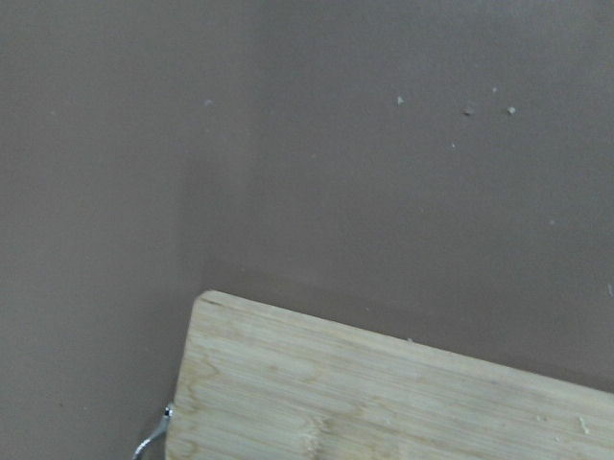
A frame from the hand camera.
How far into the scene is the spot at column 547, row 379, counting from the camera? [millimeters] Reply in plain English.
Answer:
The spot at column 547, row 379 lies at roughly 200 mm from the camera.
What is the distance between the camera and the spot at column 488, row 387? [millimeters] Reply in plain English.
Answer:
The z-distance from the camera to the spot at column 488, row 387 is 199 mm.
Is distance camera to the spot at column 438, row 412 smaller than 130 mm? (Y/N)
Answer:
N
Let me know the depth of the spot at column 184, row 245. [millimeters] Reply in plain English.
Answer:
In this image, the depth of the spot at column 184, row 245 is roughly 234 mm.
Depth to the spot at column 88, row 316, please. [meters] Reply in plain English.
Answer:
Along the camera's viewing axis, the spot at column 88, row 316 is 0.247 m out.
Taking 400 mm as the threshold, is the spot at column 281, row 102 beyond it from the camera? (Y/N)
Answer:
N
